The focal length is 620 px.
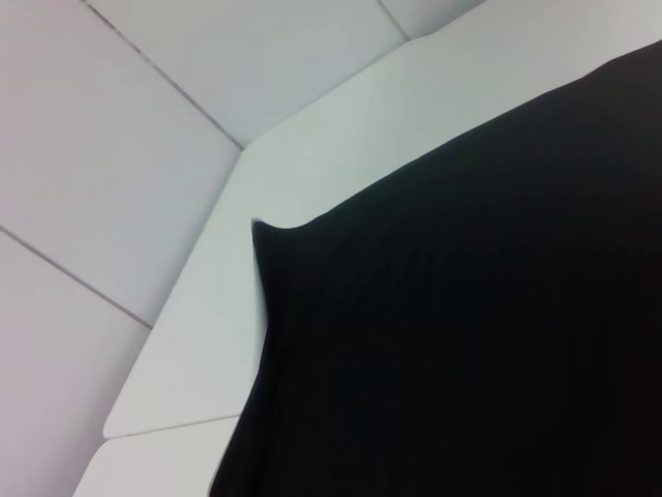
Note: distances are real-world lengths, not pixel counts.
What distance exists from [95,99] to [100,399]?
0.456 metres

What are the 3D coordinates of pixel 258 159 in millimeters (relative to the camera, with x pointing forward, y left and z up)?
(1107, 141, 159)

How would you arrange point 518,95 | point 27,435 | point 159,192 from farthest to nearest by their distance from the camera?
1. point 159,192
2. point 27,435
3. point 518,95

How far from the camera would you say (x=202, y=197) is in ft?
3.668

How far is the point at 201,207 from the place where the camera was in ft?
3.647

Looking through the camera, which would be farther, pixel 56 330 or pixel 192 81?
pixel 192 81

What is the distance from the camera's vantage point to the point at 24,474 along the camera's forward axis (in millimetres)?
799

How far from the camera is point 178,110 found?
111.2cm

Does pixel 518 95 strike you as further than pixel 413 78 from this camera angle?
No

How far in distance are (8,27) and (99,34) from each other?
0.144m

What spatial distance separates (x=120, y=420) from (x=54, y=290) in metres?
0.206

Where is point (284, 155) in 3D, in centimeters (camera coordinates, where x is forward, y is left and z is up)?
(101.6, 8.6, 15.3)

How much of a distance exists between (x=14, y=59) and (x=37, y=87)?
0.046m

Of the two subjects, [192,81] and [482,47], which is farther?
[192,81]

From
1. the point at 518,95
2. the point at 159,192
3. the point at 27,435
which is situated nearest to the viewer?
the point at 518,95

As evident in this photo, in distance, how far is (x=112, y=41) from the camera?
1014 mm

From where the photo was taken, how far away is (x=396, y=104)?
2.680 ft

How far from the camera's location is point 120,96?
3.353 feet

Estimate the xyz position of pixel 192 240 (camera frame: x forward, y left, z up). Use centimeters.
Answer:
(108.2, 25.0, 1.6)

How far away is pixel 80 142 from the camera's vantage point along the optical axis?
0.953 m

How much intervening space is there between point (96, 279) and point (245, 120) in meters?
0.397

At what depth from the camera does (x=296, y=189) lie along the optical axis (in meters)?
0.894

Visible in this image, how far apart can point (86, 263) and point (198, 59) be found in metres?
0.375
